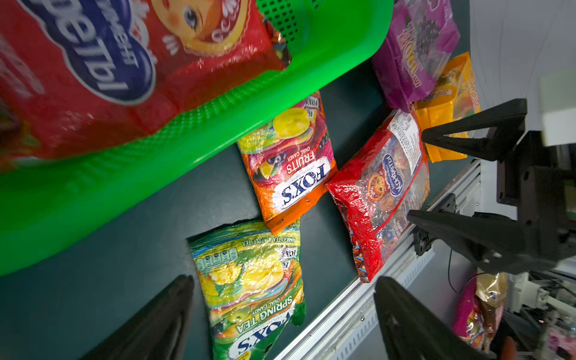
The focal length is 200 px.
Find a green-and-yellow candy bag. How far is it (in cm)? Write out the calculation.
Location: (247, 261)
Opposite edges: (205, 301), (302, 280)
Size in the image = sqrt((302 - 205)^2 + (301 - 280)^2) = 99 px
Physical size ≈ 11.7 cm
Depth = focal length * physical size / size in the image = 200 * 11.7 / 99 = 23.6 cm
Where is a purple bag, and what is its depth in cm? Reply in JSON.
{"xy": [411, 58], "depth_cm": 28.9}
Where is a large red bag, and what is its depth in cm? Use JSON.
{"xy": [106, 66], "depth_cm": 12.4}
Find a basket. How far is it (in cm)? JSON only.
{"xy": [58, 200], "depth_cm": 9.8}
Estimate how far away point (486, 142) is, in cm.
19.8
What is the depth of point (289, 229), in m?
0.25
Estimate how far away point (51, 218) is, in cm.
9.4
